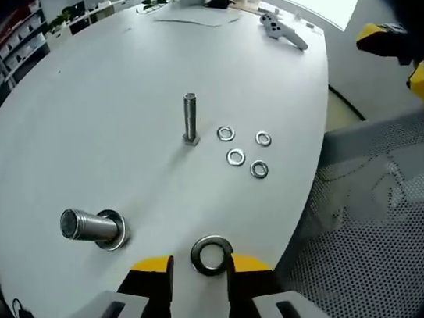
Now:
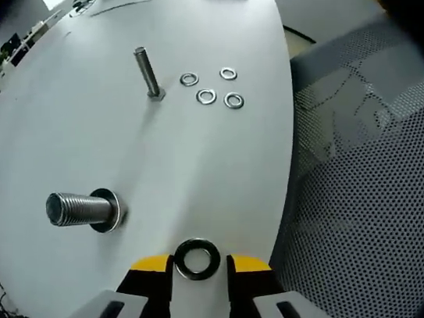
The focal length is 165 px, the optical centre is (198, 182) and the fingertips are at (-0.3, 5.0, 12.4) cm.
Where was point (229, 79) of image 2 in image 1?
[263, 145]
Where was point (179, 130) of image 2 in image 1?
[201, 183]
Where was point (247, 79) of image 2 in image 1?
[279, 148]
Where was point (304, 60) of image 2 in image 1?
[337, 138]
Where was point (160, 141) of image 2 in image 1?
[180, 186]
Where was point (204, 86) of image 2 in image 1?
[237, 145]
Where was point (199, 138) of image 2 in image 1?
[216, 197]
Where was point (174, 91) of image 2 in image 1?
[208, 141]
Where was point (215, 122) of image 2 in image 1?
[236, 185]
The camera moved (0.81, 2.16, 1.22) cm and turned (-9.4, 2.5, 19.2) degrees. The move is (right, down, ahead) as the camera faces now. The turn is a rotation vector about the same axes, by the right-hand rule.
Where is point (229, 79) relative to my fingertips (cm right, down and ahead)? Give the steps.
Same point in image 1: (263, 145)
Lens distortion: too large to triangulate
Depth ≈ 14.7 cm
Right of the camera ≈ 3.3 cm
Down from the camera ≈ -10.9 cm
From the fingertips = (right, down, depth) - fingertips = (3.3, -10.9, 14.7) - (-0.3, 5.0, 12.4) = (3.6, -15.9, 2.3) cm
Would closing now pinch that exact spot? no
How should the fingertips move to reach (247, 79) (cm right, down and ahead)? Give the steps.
Same point in image 1: (279, 148)
Lens distortion: too large to triangulate
Depth ≈ 14.8 cm
Right of the camera ≈ 5.4 cm
Down from the camera ≈ -11.2 cm
From the fingertips = (right, down, depth) - fingertips = (5.4, -11.2, 14.8) - (-0.3, 5.0, 12.4) = (5.7, -16.2, 2.4) cm
Would closing now pinch that exact spot? no
